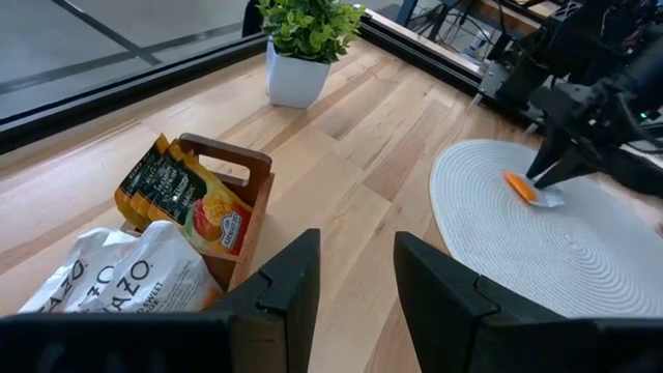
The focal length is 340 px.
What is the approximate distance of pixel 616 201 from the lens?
0.502 meters

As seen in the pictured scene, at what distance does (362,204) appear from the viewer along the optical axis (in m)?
0.343

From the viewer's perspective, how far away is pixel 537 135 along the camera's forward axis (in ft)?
1.935

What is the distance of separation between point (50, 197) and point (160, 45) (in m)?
2.216

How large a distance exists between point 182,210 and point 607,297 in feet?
1.379

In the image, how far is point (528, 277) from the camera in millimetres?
338

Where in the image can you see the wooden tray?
[240,170]

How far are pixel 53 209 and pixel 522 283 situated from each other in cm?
41.1

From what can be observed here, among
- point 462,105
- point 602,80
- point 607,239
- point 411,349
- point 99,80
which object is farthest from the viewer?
point 99,80

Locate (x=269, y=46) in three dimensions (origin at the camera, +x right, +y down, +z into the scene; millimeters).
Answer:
(-73, -163, 380)

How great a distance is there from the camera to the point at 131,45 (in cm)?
197.5

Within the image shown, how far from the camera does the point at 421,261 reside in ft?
0.272

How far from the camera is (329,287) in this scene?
10.55 inches

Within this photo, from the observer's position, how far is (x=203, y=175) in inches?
9.93

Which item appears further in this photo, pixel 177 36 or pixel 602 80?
pixel 177 36

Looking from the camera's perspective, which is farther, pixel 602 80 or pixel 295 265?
pixel 602 80

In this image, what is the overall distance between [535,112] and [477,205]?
316mm

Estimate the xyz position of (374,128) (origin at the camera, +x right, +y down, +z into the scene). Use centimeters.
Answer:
(5.4, -8.0, 44.7)
